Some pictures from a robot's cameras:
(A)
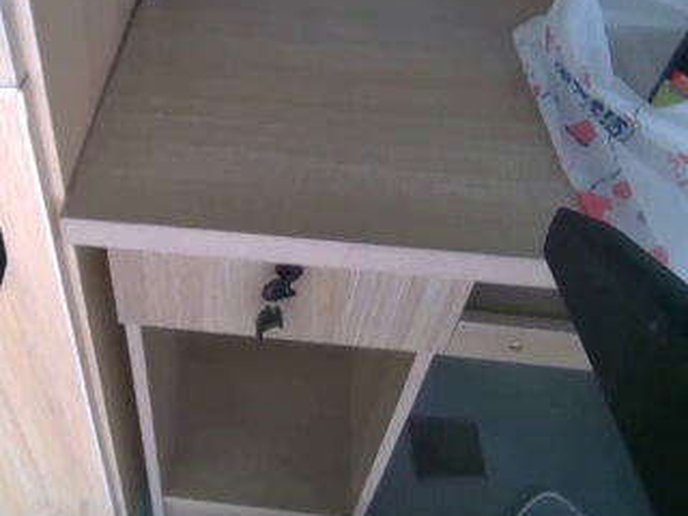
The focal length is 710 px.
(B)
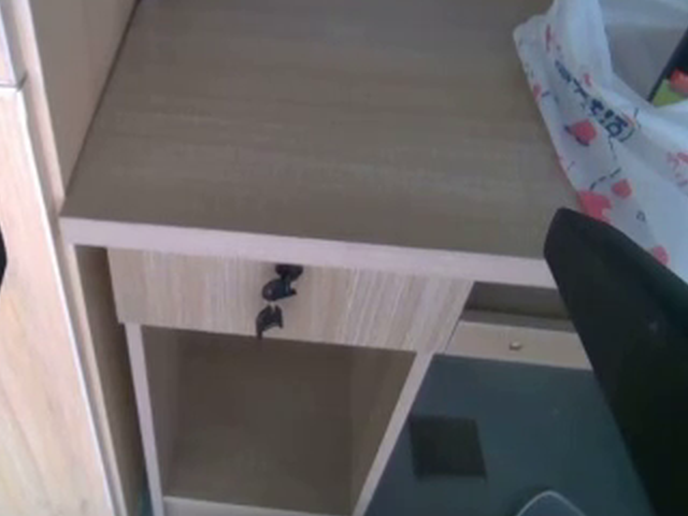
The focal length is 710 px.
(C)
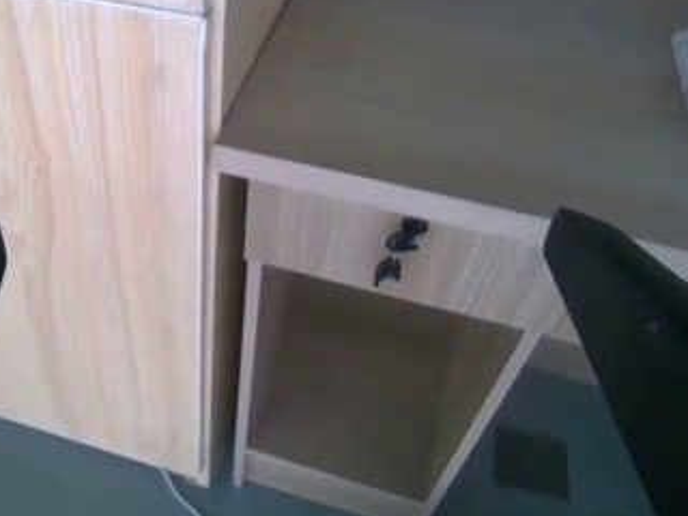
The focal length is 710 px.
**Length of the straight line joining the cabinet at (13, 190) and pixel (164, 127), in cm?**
Roughly 20.7 cm

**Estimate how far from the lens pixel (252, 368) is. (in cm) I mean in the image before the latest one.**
Roughly 111.2 cm

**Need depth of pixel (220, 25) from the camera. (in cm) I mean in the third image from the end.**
Roughly 69.6 cm

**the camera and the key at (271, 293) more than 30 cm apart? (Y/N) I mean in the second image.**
Y

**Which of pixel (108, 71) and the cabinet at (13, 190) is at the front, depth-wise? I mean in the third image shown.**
Pixel (108, 71)

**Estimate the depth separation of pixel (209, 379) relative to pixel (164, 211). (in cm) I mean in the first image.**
Roughly 56.9 cm

